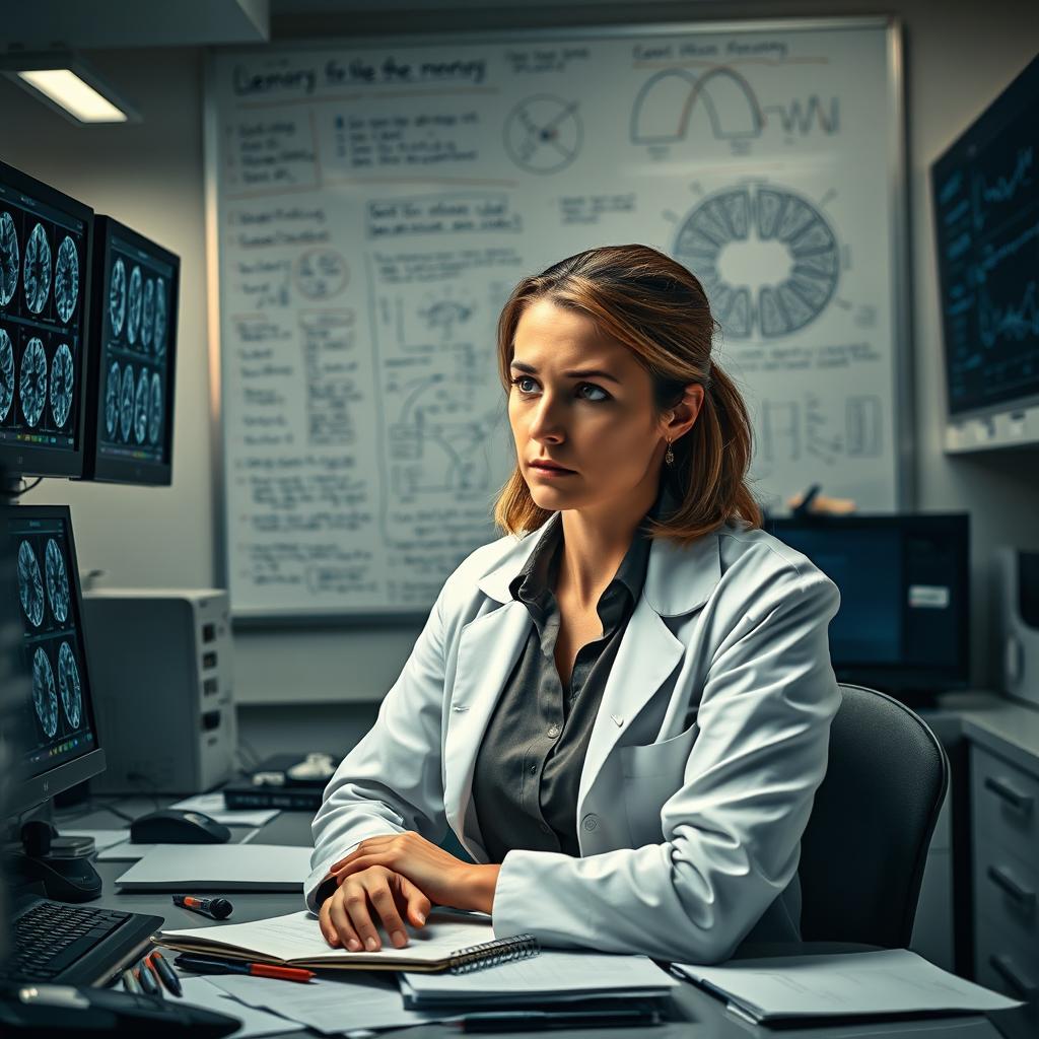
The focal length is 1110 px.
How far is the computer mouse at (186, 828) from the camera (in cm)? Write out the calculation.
Edges: (129, 827), (228, 827)
Actual span parallel to the image plane ≈ 14.6 cm
Span in pixels = 228 - 129 = 99 px
Depth = focal length * actual span / span in pixels = 1110 * 14.6 / 99 = 163.7 cm
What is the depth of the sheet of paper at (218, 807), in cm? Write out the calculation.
Edges: (172, 805), (279, 813)
Actual span parallel to the image plane ≈ 18.1 cm
Span in pixels = sqrt((279 - 172)^2 + (813 - 805)^2) = 107 px
Depth = focal length * actual span / span in pixels = 1110 * 18.1 / 107 = 187.8 cm
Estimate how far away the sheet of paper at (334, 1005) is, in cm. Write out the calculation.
Edges: (211, 979), (430, 1021)
Actual span parallel to the image plane ≈ 19.4 cm
Span in pixels = sqrt((430 - 211)^2 + (1021 - 979)^2) = 223 px
Depth = focal length * actual span / span in pixels = 1110 * 19.4 / 223 = 96.6 cm
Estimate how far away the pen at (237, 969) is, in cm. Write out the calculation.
Edges: (175, 962), (313, 978)
Actual span parallel to the image plane ≈ 13.1 cm
Span in pixels = sqrt((313 - 175)^2 + (978 - 962)^2) = 139 px
Depth = focal length * actual span / span in pixels = 1110 * 13.1 / 139 = 104.6 cm
